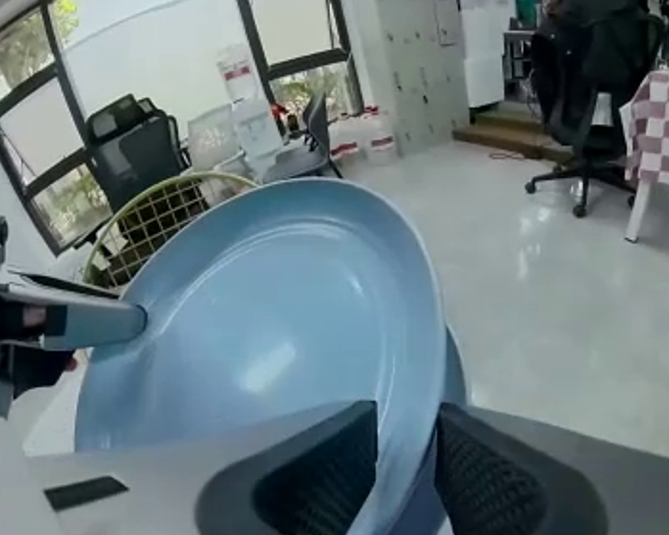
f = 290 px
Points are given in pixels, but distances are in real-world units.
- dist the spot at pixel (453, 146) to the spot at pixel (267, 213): 2.73m.
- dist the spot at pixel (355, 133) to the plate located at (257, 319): 2.60m.
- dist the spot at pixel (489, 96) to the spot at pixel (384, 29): 1.32m.
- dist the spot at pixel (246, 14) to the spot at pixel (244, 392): 3.17m.
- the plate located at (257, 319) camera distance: 0.17m.
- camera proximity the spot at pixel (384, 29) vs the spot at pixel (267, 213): The spot at pixel (267, 213).
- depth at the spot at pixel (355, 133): 2.46m.
